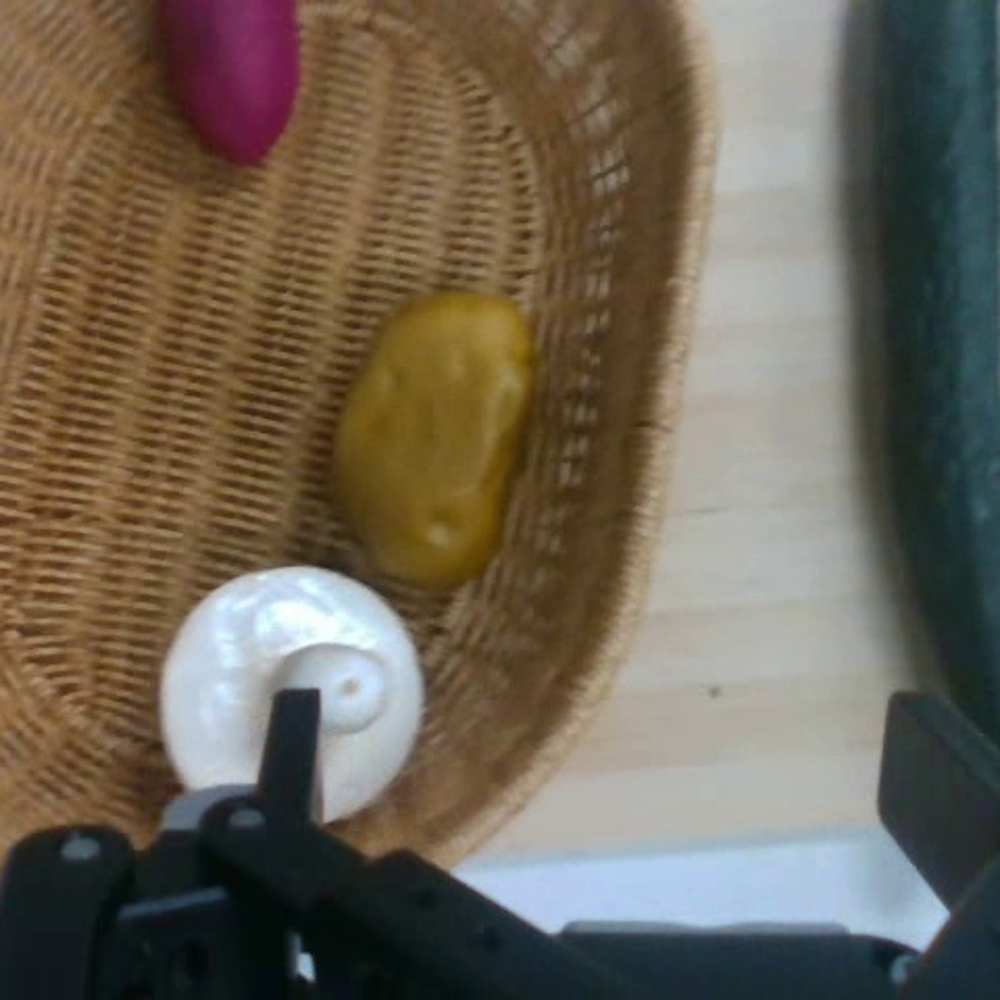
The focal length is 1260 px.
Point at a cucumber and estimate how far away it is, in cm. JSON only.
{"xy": [940, 165], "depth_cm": 40.1}
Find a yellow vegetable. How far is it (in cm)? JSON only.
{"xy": [436, 407], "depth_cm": 36.9}
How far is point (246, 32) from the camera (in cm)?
40.6
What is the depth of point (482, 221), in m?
0.44
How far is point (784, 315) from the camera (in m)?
0.43
